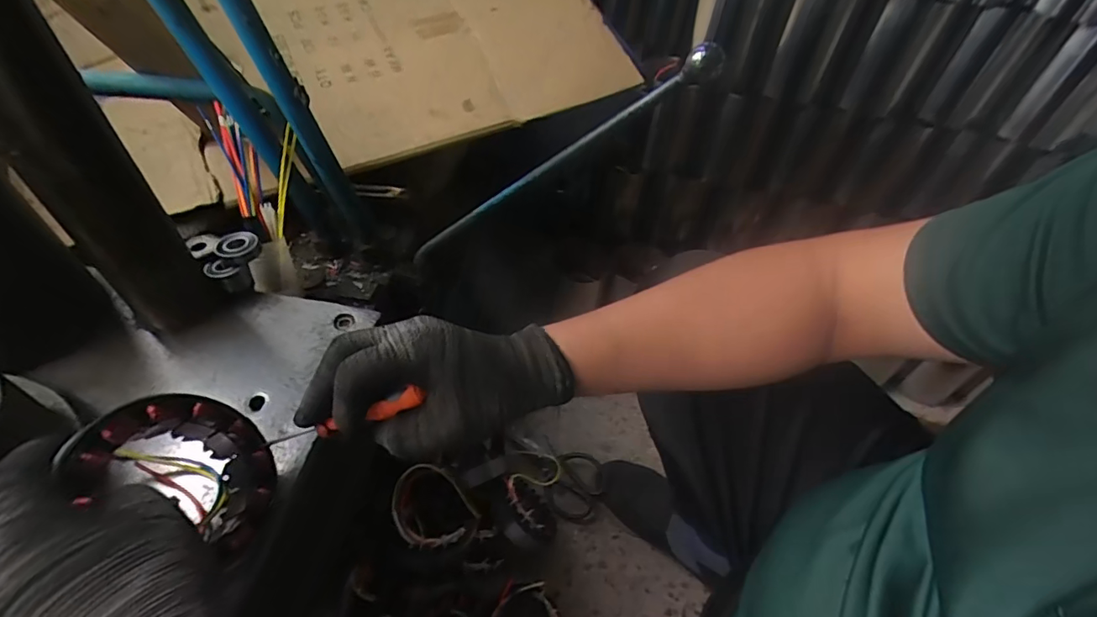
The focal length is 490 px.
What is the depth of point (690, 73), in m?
0.474
